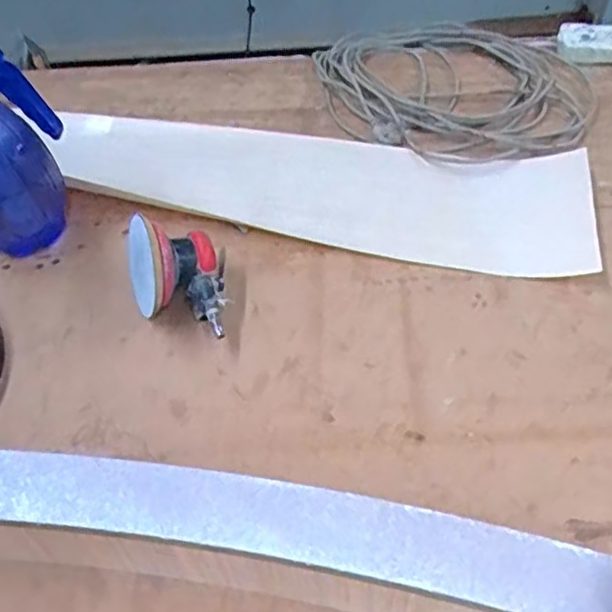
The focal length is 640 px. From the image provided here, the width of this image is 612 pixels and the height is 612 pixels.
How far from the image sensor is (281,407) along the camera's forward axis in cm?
67.9

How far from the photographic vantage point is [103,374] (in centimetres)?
71.6

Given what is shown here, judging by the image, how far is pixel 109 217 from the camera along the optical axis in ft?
2.834

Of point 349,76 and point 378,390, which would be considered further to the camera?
point 349,76

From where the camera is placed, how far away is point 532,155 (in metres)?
0.895

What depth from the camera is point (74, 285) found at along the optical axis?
0.798 meters

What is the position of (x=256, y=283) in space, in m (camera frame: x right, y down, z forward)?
(-0.061, -0.028, 0.786)

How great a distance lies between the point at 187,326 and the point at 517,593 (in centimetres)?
44.3

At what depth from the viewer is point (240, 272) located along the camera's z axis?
0.792m

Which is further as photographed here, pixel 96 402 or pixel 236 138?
pixel 236 138

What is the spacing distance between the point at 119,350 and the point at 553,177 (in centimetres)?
59.6

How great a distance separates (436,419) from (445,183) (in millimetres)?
362

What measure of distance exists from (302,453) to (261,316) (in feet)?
0.613

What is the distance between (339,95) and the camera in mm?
1010

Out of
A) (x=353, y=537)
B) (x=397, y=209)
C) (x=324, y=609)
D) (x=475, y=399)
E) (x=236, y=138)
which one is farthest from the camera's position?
(x=236, y=138)

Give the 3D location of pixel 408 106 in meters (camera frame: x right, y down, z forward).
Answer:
(0.156, -0.302, 0.971)

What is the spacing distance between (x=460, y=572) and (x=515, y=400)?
244 mm

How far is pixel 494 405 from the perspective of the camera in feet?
2.201

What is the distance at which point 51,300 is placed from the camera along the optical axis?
2.589ft

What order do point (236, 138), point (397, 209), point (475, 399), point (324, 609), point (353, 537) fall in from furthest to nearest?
point (236, 138), point (397, 209), point (475, 399), point (324, 609), point (353, 537)

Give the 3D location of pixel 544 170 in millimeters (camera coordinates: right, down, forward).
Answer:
(320, -182, 862)

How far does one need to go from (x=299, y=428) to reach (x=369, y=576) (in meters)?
0.203

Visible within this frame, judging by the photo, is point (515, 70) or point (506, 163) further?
point (515, 70)
